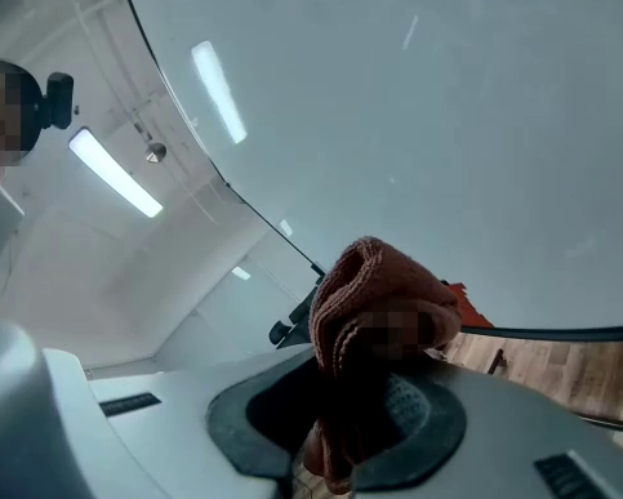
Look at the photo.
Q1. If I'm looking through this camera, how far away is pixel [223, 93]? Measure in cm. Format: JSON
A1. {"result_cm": 23.8}

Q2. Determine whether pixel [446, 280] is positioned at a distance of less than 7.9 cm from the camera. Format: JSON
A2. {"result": false}

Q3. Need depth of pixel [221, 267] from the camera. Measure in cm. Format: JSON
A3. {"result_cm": 300.7}

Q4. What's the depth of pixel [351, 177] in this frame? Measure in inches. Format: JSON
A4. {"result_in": 7.7}

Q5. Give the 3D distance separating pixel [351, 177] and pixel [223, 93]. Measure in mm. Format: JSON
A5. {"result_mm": 240}

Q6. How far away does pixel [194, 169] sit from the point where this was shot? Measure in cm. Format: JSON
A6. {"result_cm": 283.8}

